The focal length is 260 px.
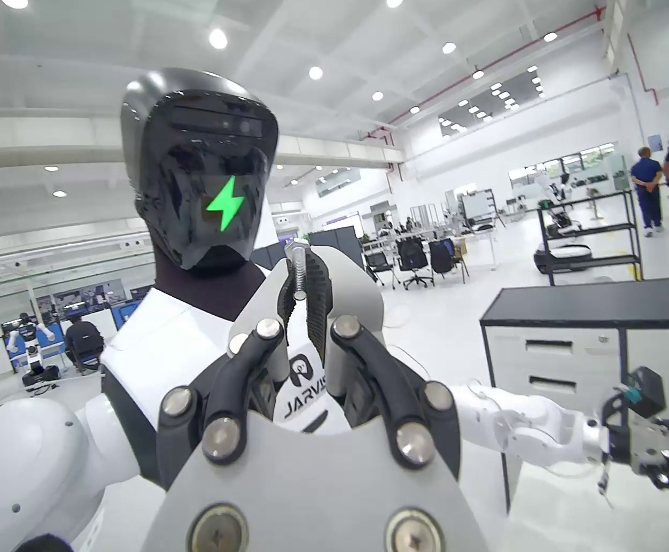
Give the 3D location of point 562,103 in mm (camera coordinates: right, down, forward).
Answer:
(4644, -3483, 4870)

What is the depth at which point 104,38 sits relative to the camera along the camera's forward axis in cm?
260.8

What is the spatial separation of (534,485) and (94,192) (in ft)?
24.98

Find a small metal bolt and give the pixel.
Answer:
(297, 276)

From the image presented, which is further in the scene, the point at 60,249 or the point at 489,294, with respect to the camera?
the point at 60,249

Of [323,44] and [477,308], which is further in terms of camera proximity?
[323,44]

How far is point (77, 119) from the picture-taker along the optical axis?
128.75 inches

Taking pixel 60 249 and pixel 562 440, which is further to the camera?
pixel 60 249

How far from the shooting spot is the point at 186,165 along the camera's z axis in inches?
9.75

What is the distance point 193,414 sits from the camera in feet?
0.21

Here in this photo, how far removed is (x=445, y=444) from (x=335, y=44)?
5.46 m

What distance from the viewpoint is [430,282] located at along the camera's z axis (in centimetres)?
437.6

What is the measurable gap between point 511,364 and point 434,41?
5.90 metres

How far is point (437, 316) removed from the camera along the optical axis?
3389 mm

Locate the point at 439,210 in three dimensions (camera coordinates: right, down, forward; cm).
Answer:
(249.2, -158.3, 628.6)

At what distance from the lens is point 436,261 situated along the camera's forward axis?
11.685 feet

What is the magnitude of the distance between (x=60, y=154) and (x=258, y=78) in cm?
326.0

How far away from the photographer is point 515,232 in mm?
4777
